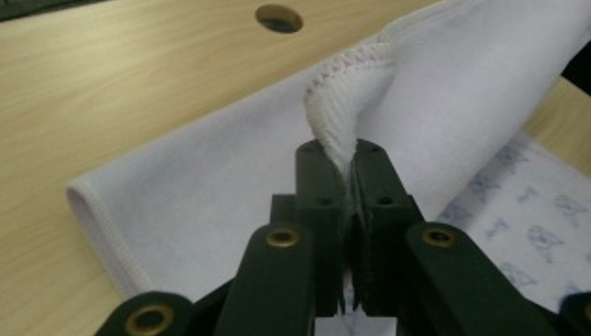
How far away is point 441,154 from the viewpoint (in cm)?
16.9

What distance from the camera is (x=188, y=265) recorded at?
0.237 m

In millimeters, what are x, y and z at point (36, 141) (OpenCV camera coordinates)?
(-170, -17, 267)

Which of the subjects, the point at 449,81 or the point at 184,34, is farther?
the point at 184,34

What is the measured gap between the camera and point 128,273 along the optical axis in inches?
8.77

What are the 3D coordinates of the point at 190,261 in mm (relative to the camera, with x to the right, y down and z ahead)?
(-61, 54, 239)

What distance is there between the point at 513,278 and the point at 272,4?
332 mm

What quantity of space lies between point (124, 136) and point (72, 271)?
9.8cm

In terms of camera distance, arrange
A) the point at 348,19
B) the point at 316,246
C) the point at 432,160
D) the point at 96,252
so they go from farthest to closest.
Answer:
the point at 348,19
the point at 96,252
the point at 432,160
the point at 316,246

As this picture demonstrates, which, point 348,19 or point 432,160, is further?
point 348,19

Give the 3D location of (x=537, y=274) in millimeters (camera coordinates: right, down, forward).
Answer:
(173, 76, 292)

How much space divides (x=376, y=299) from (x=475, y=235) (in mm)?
249

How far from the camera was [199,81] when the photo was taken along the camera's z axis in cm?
33.0

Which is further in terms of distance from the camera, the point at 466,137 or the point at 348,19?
the point at 348,19

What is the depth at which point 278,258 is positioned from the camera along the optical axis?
0.067 m

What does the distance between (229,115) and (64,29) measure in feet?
0.544

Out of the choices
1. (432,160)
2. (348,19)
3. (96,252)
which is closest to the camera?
(432,160)

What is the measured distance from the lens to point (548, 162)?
0.367 meters

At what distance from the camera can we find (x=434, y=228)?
0.074 m

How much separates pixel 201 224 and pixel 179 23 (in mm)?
209

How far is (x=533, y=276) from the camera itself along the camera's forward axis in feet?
0.953

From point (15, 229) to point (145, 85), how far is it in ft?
0.447

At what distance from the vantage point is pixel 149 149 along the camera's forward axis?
10.17 inches
